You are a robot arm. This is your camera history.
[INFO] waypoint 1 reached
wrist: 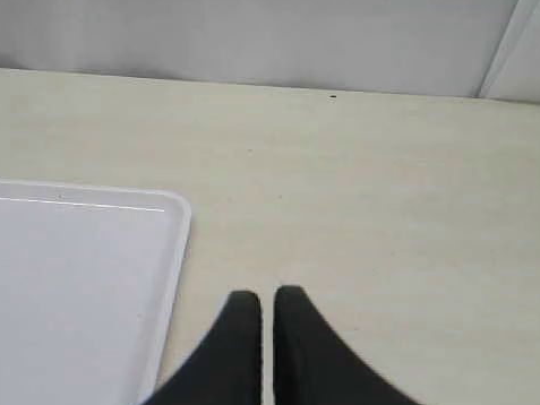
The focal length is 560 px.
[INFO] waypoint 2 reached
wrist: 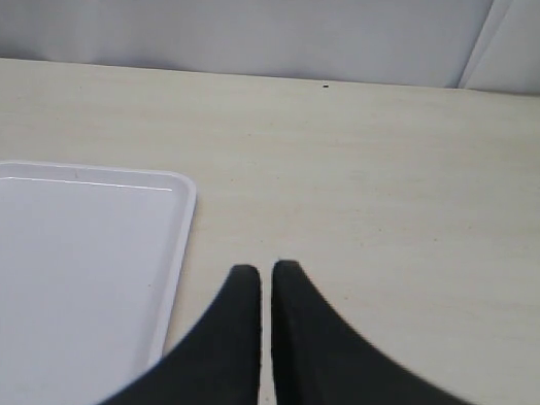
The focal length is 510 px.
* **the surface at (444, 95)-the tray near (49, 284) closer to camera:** tray near (49, 284)
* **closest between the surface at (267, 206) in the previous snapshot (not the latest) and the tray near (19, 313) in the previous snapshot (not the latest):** tray near (19, 313) in the previous snapshot (not the latest)
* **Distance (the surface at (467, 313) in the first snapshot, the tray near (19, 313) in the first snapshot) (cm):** 29.7
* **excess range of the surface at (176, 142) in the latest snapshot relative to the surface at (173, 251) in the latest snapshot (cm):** 13.2
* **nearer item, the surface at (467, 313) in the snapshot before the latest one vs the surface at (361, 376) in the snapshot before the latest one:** surface at (361, 376) in the snapshot before the latest one
